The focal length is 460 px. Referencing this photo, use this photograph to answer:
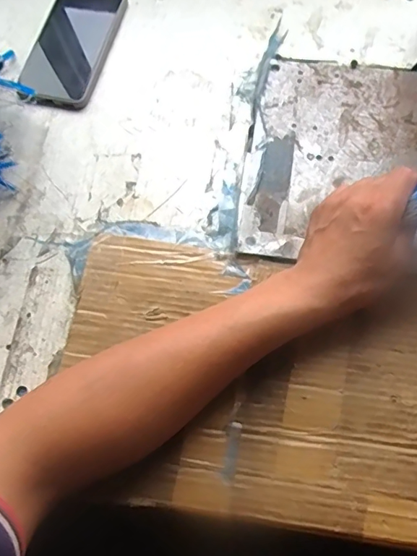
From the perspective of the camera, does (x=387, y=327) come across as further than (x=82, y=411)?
Yes

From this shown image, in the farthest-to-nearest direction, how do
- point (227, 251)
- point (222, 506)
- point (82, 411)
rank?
point (227, 251)
point (222, 506)
point (82, 411)

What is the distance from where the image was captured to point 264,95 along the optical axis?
0.478 metres

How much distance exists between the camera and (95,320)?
0.410 metres

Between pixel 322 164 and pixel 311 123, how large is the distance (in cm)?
4.9

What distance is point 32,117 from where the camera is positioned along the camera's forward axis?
0.501 m

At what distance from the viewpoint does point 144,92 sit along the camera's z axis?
50.1 cm

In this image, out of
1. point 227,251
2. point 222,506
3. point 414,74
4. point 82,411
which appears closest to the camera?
point 82,411

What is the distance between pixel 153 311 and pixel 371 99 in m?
0.308

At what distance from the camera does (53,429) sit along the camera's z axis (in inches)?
12.04

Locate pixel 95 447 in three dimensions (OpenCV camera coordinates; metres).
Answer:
(-0.077, 0.116, 0.316)

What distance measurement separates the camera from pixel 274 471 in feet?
1.164

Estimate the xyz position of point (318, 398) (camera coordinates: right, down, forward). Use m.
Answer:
(0.090, 0.098, 0.370)

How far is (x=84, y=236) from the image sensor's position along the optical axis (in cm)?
44.2

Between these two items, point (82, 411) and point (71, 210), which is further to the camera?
point (71, 210)

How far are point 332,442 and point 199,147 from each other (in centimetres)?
30.7

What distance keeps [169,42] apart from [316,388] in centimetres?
40.9

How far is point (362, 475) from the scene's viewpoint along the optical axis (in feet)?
1.144

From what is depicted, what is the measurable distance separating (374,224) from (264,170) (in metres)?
0.144

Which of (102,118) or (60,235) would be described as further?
(102,118)

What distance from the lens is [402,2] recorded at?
52.9 centimetres

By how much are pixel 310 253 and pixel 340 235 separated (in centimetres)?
3.0

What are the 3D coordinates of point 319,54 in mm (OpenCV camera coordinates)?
(124, -248, 512)
